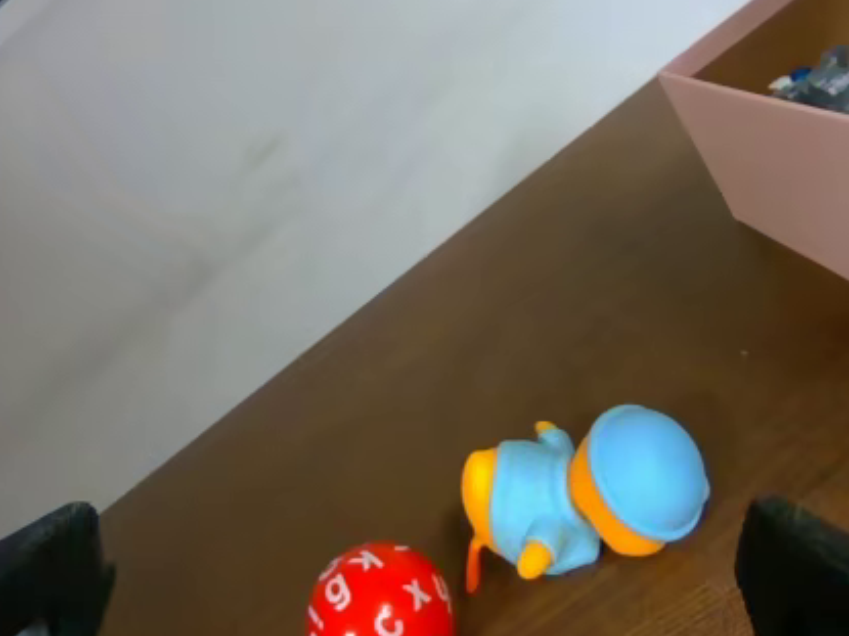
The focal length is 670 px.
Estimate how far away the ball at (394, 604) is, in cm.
27.9
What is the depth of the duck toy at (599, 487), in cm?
28.2
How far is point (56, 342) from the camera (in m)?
0.615
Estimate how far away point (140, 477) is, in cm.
68.7
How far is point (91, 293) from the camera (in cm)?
60.3
